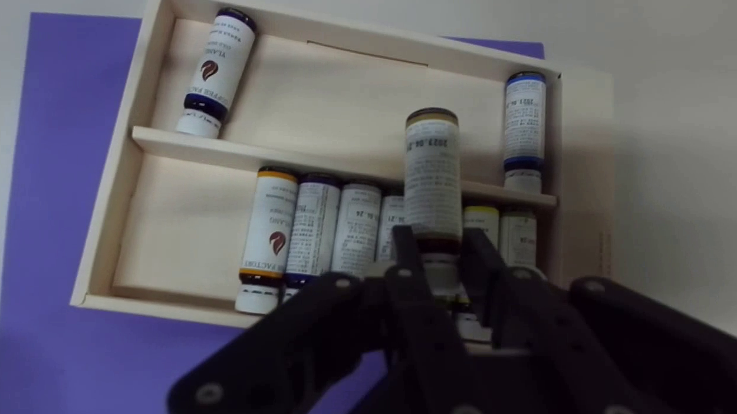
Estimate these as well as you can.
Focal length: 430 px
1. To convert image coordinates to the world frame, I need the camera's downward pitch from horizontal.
75°
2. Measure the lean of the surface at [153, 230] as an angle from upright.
89°
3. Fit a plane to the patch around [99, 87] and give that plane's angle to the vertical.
89°
